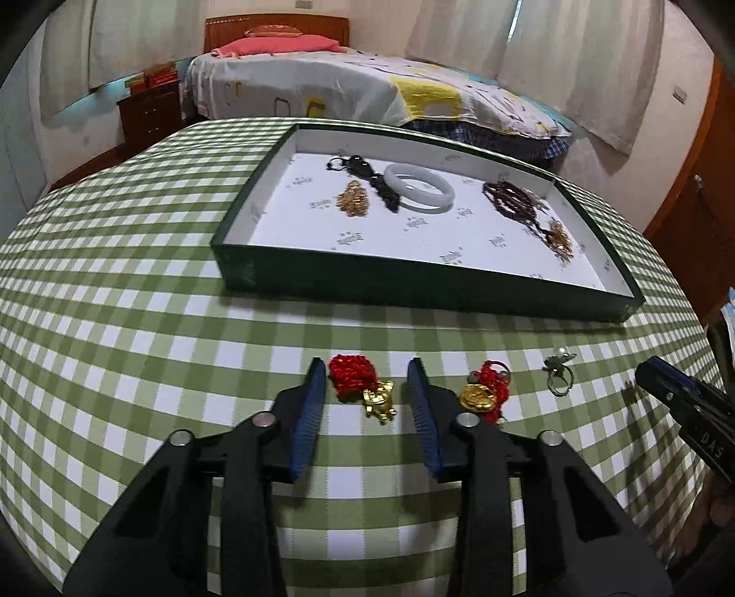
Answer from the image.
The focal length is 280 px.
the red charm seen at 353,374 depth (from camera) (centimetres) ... 11.9
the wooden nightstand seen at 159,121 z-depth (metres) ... 1.227
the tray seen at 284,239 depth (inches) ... 7.2
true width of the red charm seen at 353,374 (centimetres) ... 1.9
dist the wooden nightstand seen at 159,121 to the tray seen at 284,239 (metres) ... 2.038
